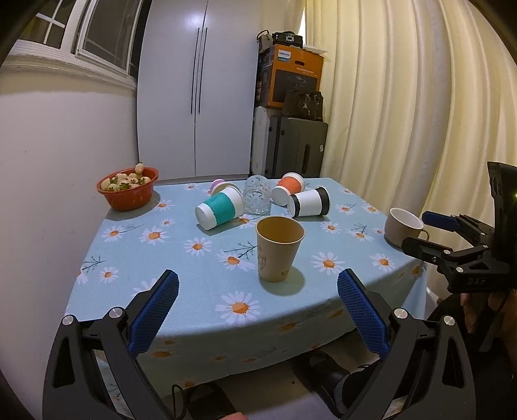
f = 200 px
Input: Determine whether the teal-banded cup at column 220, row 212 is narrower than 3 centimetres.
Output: No
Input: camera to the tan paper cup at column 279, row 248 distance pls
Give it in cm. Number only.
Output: 25.8
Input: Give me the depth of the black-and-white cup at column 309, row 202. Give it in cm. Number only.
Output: 45.9
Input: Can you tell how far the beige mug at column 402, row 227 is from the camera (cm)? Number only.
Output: 36.3
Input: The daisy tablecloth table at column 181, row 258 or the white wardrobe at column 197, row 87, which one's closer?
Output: daisy tablecloth table
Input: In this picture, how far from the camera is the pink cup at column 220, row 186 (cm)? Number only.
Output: 44.6
